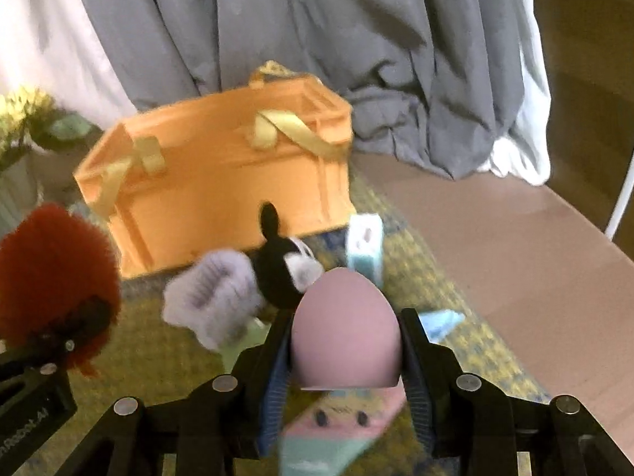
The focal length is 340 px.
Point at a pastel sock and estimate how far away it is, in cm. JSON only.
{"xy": [329, 445], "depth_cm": 16.5}
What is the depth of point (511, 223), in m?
0.399
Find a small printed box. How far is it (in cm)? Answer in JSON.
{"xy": [365, 246], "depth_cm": 26.4}
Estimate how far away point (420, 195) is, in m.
0.462
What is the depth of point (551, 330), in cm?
26.4
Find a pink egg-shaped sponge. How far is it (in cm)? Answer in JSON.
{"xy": [345, 334], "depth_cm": 9.7}
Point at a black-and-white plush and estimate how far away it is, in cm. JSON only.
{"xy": [284, 268], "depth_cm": 26.3}
